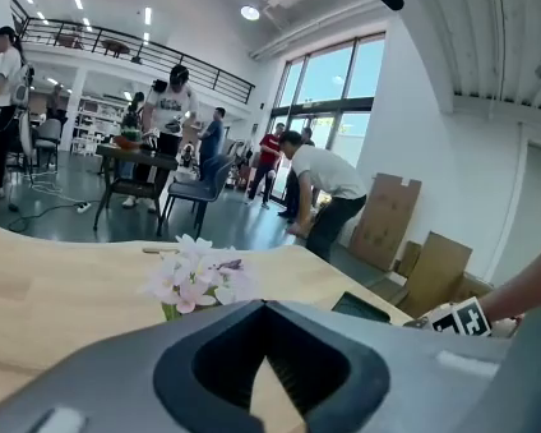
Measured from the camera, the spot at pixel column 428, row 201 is 2.2 m away.
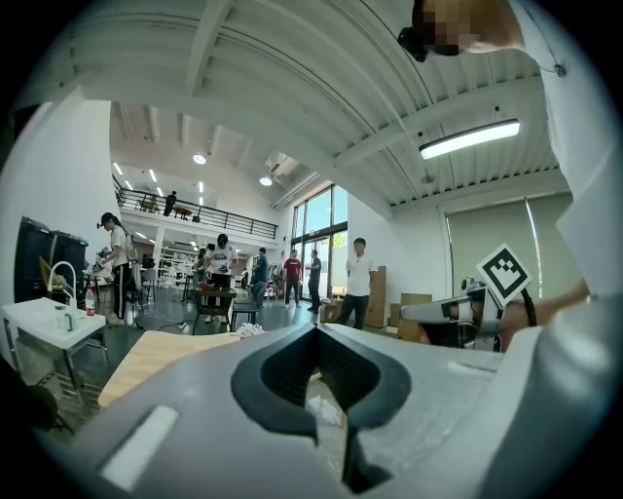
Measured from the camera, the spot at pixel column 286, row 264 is 4.5 m away.
